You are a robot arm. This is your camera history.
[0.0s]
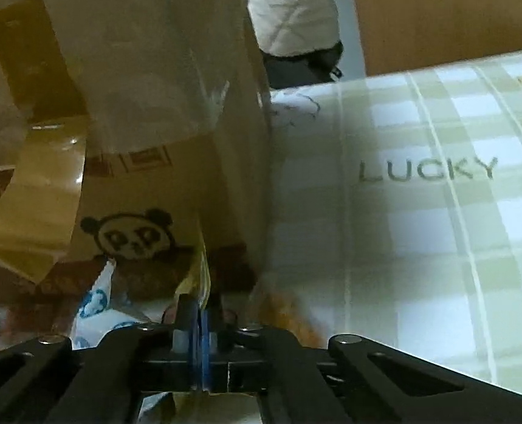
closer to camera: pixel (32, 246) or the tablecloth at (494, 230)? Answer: pixel (32, 246)
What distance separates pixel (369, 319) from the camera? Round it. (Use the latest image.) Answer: 0.22 m
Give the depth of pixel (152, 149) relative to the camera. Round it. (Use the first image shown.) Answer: 0.19 m
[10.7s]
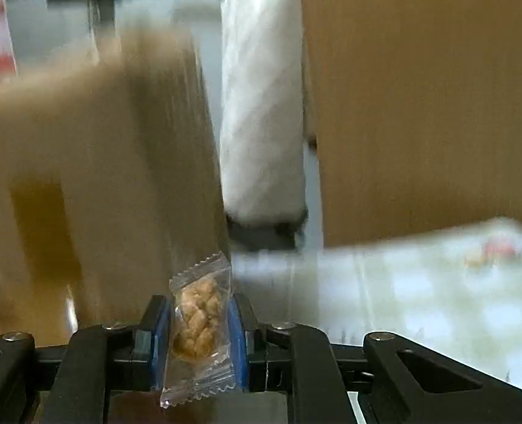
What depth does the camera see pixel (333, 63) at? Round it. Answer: 0.58 m
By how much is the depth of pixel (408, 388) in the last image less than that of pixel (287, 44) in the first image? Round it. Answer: 0.71 m
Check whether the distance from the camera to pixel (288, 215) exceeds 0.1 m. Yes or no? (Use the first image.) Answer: yes
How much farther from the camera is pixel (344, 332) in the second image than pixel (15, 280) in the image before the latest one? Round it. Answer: 0.09 m
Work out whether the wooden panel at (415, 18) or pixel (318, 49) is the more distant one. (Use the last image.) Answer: pixel (318, 49)
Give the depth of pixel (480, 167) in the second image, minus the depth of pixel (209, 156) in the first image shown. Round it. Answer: 0.35 m
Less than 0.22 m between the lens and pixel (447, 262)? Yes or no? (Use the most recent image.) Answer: no
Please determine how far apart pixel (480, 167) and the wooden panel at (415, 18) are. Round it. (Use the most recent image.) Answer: 0.20 m
